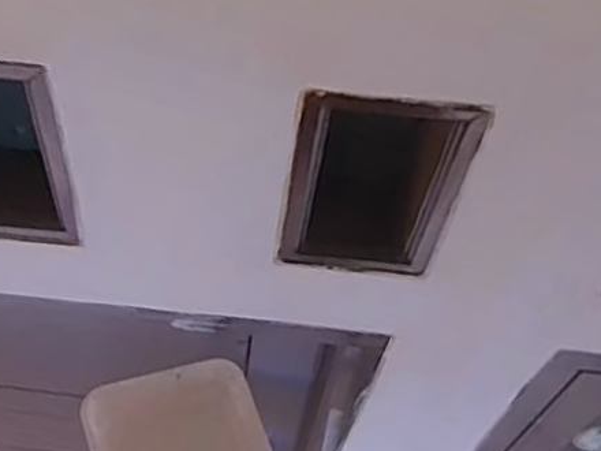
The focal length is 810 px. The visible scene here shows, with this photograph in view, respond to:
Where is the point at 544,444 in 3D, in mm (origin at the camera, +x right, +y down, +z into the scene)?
(370, 338, 1259)

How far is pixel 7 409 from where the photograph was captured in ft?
5.781

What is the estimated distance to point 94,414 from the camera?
1.759 ft

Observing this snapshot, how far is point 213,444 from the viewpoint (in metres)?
0.552

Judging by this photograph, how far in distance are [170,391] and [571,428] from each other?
0.838m

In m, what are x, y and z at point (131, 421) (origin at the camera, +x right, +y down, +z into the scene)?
(-0.117, 0.136, 0.543)

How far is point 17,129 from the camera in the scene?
35.73 inches

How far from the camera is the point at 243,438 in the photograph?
1.774 feet

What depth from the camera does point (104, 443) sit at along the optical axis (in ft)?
1.747

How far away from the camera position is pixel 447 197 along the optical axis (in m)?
0.811

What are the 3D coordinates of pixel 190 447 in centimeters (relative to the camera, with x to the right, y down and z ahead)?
(-7.7, 15.5, 55.0)

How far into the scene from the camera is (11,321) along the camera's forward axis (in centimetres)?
140.2

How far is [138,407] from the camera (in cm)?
54.6
